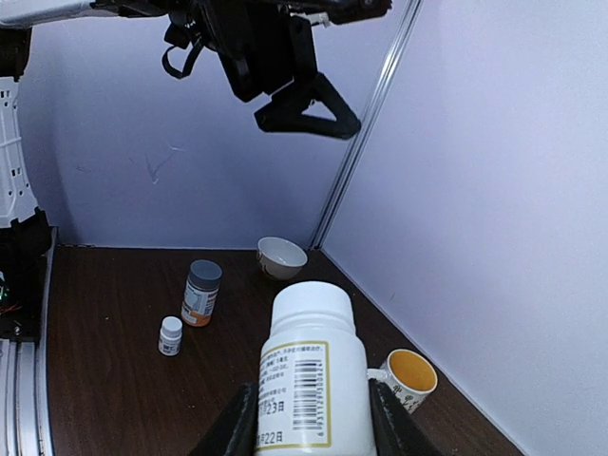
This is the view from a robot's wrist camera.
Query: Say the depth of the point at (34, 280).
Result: 41 centimeters.
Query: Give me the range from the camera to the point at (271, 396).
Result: 8 centimeters.
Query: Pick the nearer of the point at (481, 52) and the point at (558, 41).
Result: The point at (558, 41).
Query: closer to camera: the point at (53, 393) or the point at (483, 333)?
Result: The point at (53, 393).
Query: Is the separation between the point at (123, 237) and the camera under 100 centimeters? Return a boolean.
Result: True
